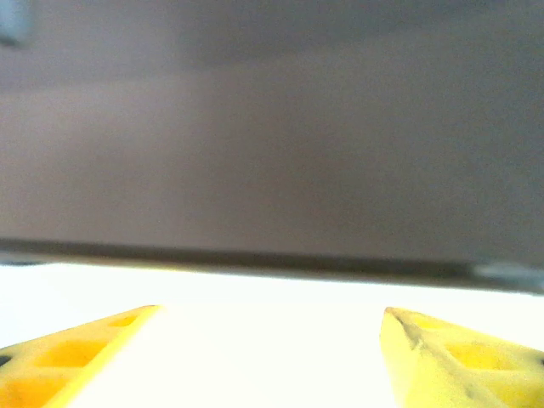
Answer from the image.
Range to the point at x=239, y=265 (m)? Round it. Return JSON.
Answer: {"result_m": 0.13}
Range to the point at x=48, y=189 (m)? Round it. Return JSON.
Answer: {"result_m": 0.13}
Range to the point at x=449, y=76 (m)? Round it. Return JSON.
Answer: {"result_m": 0.09}
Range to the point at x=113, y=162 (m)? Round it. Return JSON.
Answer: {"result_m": 0.12}
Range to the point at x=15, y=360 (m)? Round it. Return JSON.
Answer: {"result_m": 0.06}
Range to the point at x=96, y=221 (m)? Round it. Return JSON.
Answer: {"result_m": 0.13}
